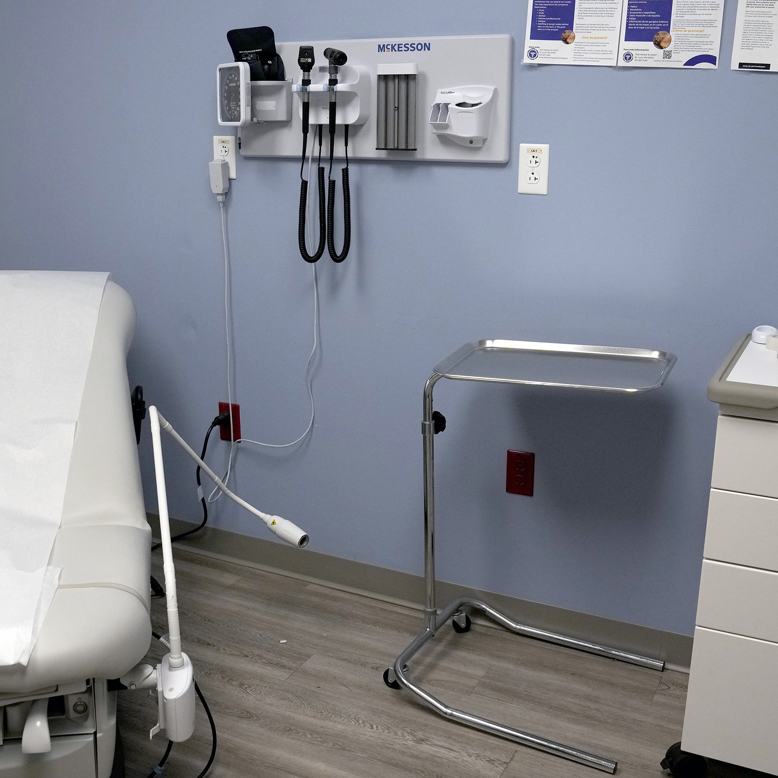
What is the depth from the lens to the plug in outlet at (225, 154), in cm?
250.2
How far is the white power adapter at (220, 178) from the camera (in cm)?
249.0
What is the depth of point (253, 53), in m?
2.305
